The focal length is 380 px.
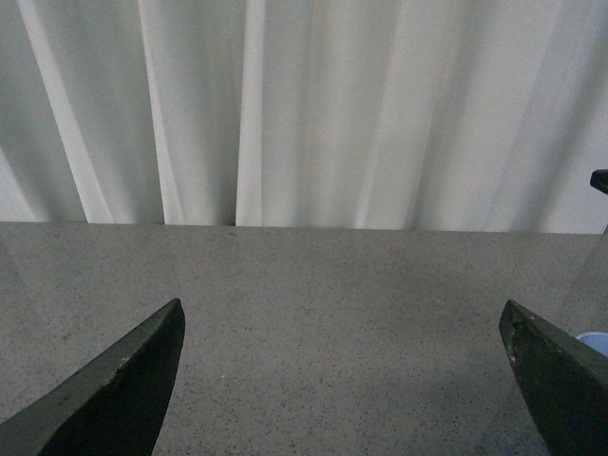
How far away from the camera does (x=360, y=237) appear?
2.085 ft

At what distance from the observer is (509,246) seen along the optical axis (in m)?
0.624

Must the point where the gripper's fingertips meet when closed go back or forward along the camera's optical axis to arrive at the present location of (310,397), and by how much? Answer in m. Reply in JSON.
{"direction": "forward", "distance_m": 0.270}

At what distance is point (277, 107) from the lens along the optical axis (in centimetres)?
53.8

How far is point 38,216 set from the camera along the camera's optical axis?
2.119ft

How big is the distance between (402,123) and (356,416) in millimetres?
403

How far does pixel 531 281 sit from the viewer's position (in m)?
0.544

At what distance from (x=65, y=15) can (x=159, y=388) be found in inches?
22.03

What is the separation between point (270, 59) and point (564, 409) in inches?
19.75

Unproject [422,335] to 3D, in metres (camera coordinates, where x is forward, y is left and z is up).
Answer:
(0.447, -0.141, -0.121)

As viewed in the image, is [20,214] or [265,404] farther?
[20,214]

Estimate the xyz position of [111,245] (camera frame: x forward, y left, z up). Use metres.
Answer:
(0.596, 0.303, -0.019)

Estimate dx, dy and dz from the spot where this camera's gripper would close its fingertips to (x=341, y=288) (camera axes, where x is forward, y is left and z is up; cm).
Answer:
(41.9, -4.3, -5.4)

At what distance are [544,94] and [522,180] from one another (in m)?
0.137

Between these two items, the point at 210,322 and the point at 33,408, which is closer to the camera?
the point at 33,408

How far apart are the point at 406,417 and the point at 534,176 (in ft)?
1.542

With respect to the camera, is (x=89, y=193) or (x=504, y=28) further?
(x=89, y=193)

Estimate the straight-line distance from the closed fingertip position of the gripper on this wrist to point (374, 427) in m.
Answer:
0.297

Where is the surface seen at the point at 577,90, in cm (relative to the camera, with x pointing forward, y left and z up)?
(55.0, -40.1, 20.9)

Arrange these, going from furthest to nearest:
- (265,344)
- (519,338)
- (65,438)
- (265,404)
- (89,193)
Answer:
1. (89,193)
2. (265,344)
3. (265,404)
4. (519,338)
5. (65,438)

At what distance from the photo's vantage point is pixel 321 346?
0.430 meters

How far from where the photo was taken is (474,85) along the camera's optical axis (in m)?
0.525

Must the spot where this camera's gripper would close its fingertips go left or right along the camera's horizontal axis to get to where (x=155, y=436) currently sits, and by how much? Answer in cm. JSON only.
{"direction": "left", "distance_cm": 4.2}

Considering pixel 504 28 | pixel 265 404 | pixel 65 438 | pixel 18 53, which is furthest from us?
pixel 18 53

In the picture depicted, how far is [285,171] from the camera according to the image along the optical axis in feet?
1.983

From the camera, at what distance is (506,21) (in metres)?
0.472

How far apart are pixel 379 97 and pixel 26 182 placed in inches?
22.68
